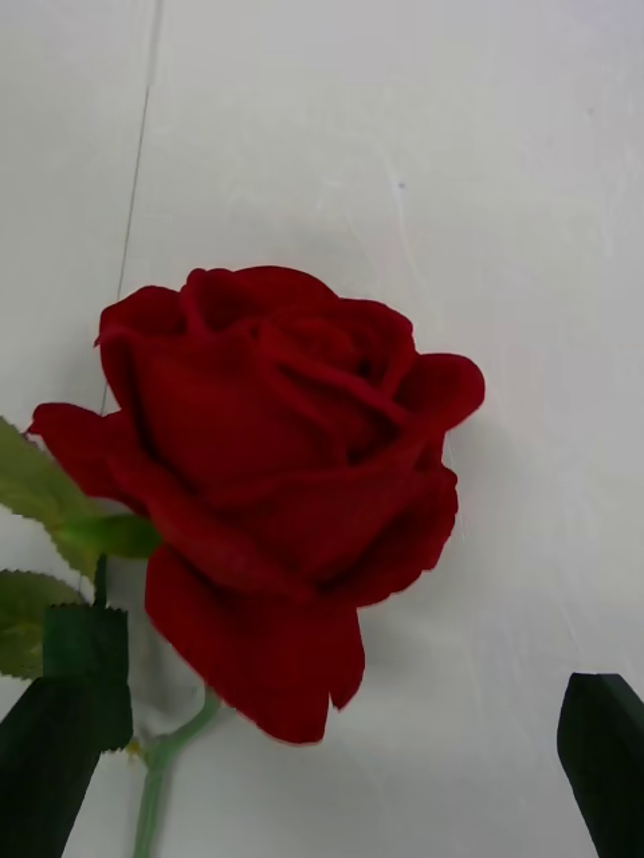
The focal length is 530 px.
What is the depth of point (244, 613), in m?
0.100
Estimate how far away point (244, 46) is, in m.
0.134
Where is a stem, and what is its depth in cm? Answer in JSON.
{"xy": [160, 755], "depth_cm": 16.3}
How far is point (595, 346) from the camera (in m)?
0.138
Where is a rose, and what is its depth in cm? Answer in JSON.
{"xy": [282, 460], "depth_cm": 9.0}
